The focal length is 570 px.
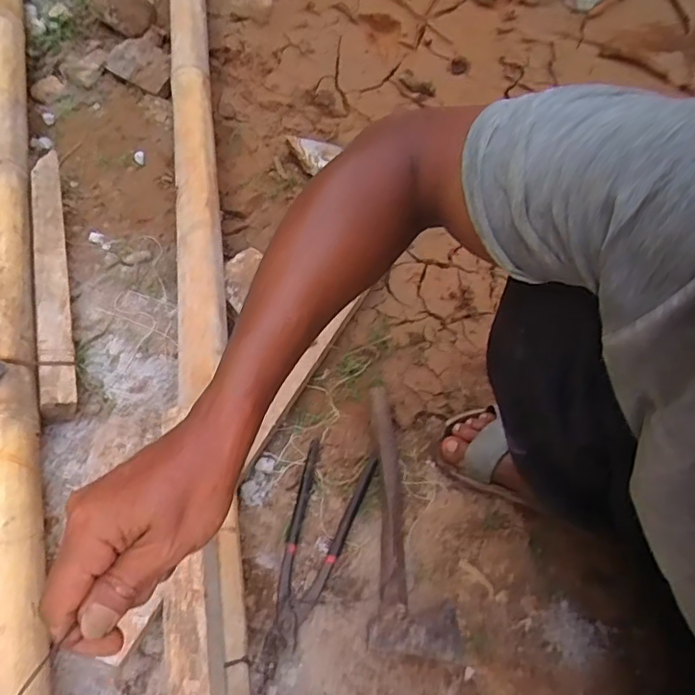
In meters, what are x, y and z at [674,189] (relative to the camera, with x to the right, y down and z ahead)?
(0.126, -0.061, 0.219)

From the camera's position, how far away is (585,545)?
24.45 inches

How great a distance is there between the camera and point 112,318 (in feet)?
2.414

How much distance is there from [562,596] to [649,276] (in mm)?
476

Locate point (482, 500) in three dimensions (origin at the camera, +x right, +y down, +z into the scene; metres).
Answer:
(0.152, 0.173, 0.641)

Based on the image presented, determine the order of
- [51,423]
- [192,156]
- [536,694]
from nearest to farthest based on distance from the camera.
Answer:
[536,694]
[51,423]
[192,156]

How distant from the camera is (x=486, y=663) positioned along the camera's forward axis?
1.846 feet

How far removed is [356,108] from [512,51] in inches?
14.97

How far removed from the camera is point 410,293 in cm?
81.9

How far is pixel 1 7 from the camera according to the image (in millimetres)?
930

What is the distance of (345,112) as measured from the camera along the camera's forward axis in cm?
100.8

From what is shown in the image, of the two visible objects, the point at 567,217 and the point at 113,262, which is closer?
the point at 567,217

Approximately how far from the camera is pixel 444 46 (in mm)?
1110

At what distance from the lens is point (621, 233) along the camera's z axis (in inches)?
9.26

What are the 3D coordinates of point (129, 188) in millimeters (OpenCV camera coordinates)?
(-341, -248, 888)

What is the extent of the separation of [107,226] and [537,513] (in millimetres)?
699

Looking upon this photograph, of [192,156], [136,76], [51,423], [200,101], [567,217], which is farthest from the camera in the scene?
[136,76]

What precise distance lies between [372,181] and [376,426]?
0.363 m

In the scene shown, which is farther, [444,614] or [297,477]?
[297,477]

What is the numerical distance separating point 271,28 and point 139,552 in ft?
3.553

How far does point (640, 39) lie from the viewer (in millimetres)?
1181

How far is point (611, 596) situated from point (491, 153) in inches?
20.21

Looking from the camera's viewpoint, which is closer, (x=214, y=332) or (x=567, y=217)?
(x=567, y=217)
